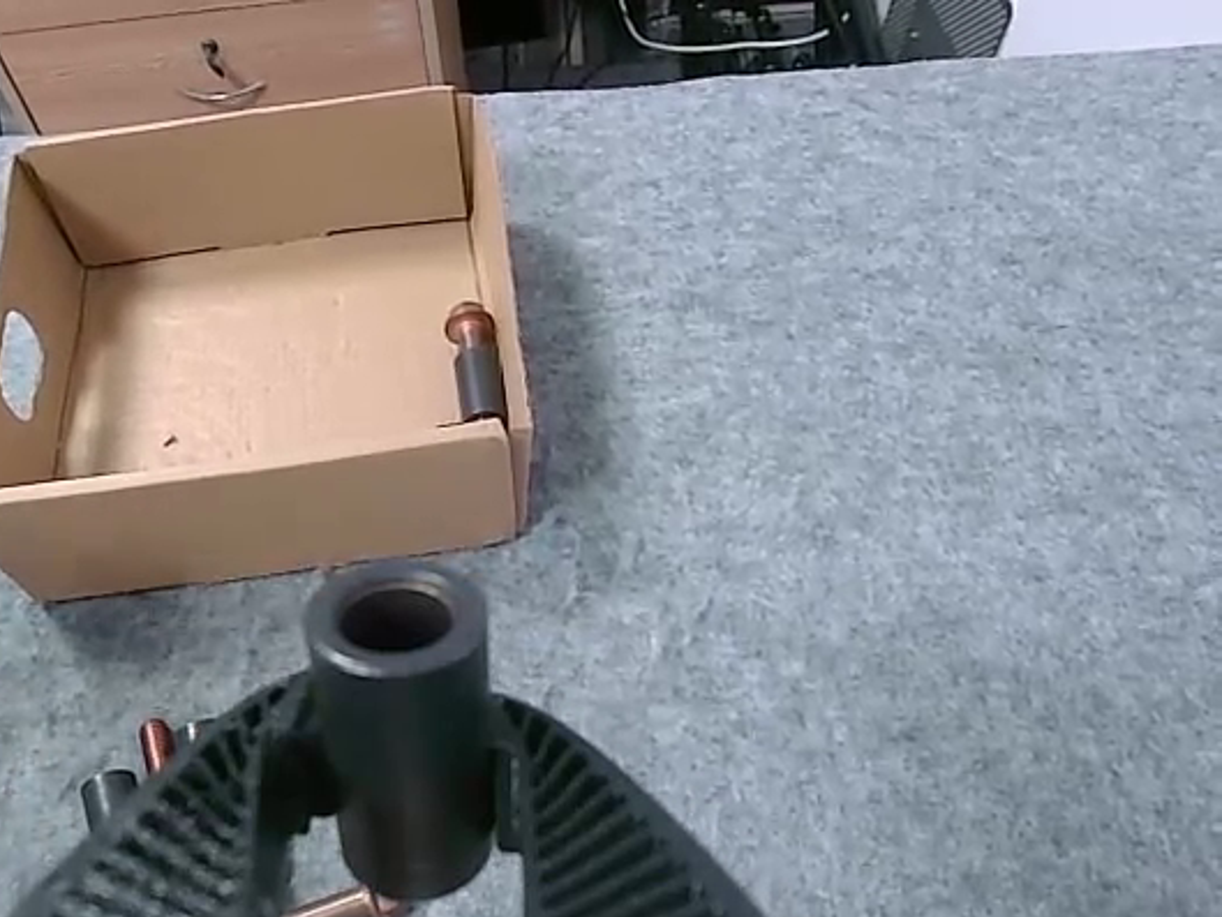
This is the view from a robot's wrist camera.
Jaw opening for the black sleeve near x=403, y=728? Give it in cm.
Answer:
Something like 2 cm.
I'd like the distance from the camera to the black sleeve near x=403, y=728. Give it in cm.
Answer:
That's 11 cm.
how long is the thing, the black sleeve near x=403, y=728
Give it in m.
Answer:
Estimated 0.04 m.
